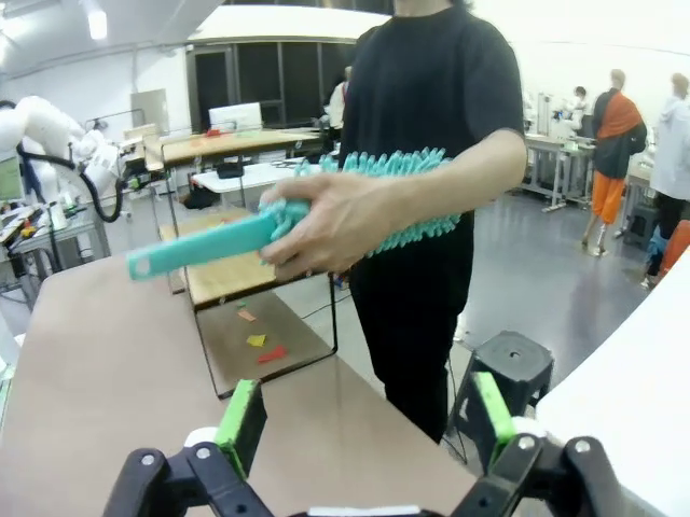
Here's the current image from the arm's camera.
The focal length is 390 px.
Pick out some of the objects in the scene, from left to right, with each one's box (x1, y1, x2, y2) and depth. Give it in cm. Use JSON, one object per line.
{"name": "white table", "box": [11, 211, 110, 310], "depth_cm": 203.9}
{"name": "white table", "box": [192, 158, 319, 208], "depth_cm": 211.5}
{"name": "white monitor", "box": [209, 102, 263, 132], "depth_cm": 401.7}
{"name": "yellow paper piece", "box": [247, 335, 266, 348], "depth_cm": 66.6}
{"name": "red paper piece", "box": [257, 345, 287, 364], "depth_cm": 63.3}
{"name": "black stool", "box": [452, 332, 554, 469], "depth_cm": 116.6}
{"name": "white table", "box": [521, 134, 593, 213], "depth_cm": 377.8}
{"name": "white table", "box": [537, 250, 690, 517], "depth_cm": 45.9}
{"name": "white table", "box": [615, 164, 652, 238], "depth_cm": 240.0}
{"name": "black stool", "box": [623, 202, 658, 250], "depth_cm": 269.4}

